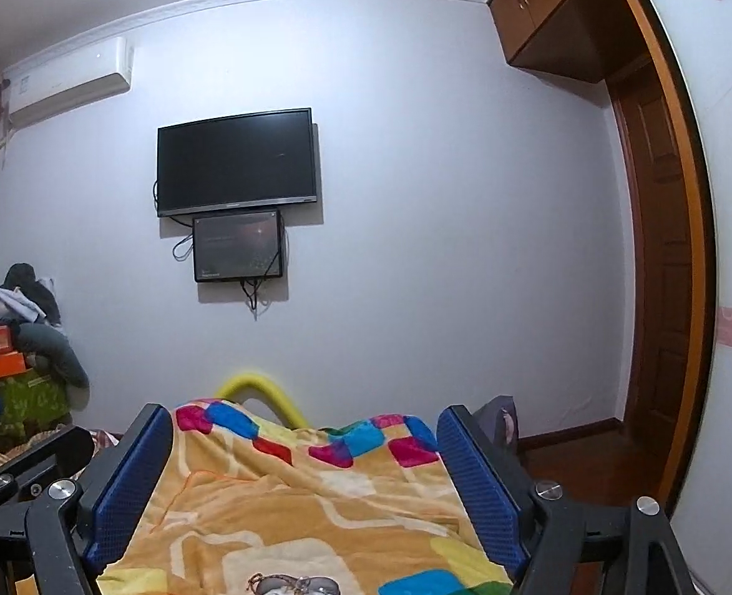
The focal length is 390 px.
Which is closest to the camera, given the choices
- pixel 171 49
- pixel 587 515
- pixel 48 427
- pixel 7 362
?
pixel 587 515

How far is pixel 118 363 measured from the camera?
158.2 centimetres

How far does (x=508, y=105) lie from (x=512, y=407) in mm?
1437

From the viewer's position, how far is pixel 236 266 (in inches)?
60.86

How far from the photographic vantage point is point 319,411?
1699 mm

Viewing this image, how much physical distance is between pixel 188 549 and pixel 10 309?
5.440ft

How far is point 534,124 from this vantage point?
171.8 centimetres

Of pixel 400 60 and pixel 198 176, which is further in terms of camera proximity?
pixel 400 60

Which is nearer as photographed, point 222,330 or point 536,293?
point 222,330

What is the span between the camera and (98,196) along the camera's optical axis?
1.519 m

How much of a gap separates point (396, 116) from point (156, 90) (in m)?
1.186

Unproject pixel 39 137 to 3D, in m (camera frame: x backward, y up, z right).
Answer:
(-1.446, 0.945, -1.776)

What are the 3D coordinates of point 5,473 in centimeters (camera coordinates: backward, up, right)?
(-7.8, -6.1, -12.1)

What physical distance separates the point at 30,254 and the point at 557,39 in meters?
2.897

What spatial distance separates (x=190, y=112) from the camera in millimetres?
1545

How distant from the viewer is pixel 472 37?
1660 mm

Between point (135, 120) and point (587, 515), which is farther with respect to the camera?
point (135, 120)

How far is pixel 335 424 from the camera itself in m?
1.710

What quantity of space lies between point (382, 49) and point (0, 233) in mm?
2346

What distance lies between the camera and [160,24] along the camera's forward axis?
1.481 metres

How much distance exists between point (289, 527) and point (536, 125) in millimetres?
2004

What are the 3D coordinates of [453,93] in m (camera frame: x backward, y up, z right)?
(-1.667, 0.985, 0.463)

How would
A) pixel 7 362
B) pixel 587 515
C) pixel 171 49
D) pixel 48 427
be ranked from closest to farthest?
pixel 587 515 < pixel 7 362 < pixel 48 427 < pixel 171 49
